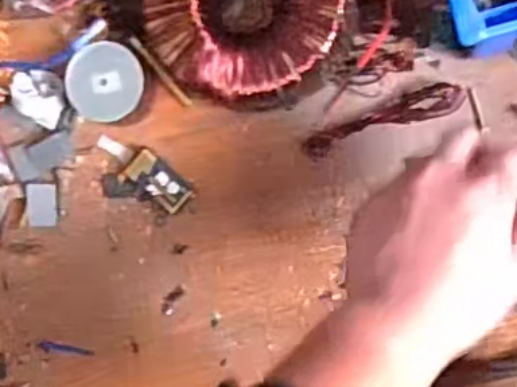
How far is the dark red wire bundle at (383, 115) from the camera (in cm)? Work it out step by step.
Edges: (302, 144), (465, 90)
Real span ≈ 11.5 cm
Span in the image = √((465 − 302)² + (144 − 90)²) = 172 px
Focal length ≈ 750 px
Distance = focal length × real span ÷ span in the image = 750 × 11.5 ÷ 172 = 50.1 cm
